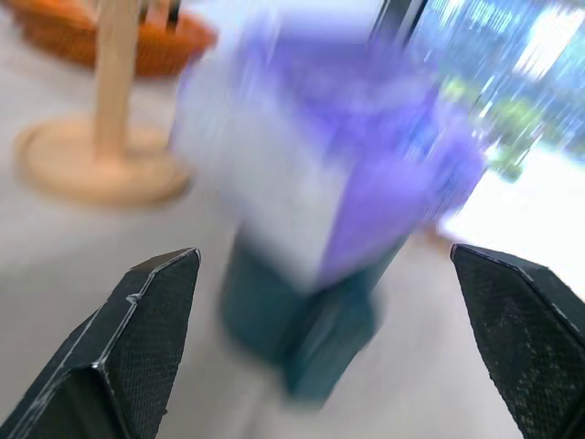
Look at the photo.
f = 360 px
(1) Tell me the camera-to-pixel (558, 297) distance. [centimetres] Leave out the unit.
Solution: 6.5
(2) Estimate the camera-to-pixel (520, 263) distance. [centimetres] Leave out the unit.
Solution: 7.5
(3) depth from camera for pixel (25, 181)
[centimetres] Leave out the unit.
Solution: 24.7
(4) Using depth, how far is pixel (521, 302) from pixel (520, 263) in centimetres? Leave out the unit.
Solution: 0.9
